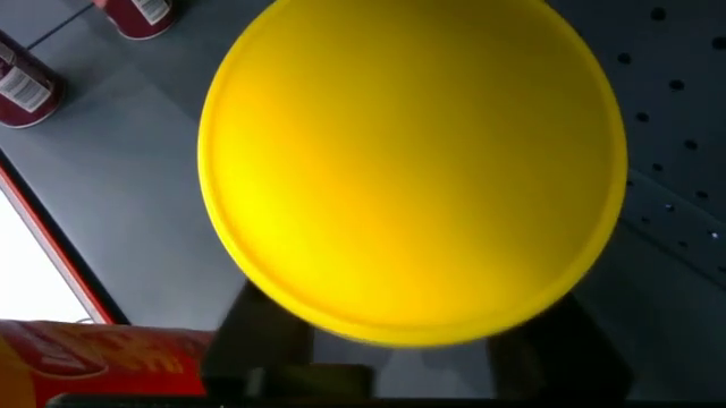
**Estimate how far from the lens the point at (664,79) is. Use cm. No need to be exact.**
18

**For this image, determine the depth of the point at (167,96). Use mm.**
349

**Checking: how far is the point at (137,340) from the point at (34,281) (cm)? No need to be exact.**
23

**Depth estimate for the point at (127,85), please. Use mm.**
359

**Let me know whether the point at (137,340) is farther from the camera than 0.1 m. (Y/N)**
Y

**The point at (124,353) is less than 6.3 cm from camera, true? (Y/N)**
N

